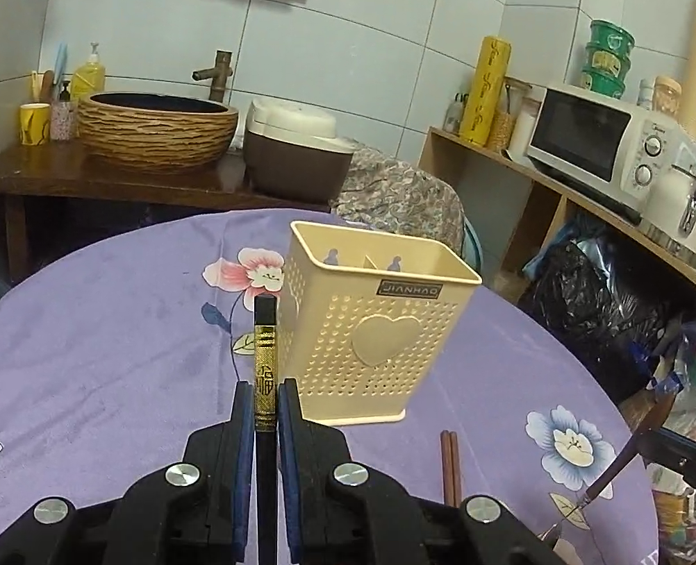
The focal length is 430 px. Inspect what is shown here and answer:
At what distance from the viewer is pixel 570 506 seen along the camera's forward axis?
1.106 ft

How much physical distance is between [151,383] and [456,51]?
1.450 metres

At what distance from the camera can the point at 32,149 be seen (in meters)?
0.794

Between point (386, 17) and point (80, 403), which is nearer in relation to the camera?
point (80, 403)

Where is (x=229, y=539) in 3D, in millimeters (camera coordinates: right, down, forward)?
(-19, 45, 62)

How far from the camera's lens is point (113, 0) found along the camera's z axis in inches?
34.01

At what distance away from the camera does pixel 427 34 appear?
1.254 meters

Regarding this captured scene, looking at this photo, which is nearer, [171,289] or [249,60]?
[171,289]

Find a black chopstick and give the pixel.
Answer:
[265, 368]

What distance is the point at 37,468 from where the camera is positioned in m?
0.213

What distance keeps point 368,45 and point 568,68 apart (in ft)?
2.110

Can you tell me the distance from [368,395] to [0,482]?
0.967 ft

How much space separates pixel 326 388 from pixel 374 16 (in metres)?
1.250

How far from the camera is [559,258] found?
88.4 cm

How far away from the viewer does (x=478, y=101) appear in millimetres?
1223

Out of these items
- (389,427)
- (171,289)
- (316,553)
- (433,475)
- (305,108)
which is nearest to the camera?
(316,553)

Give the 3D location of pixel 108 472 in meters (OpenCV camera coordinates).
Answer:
(-0.159, 0.133, 0.238)

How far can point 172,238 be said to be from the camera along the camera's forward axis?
551mm
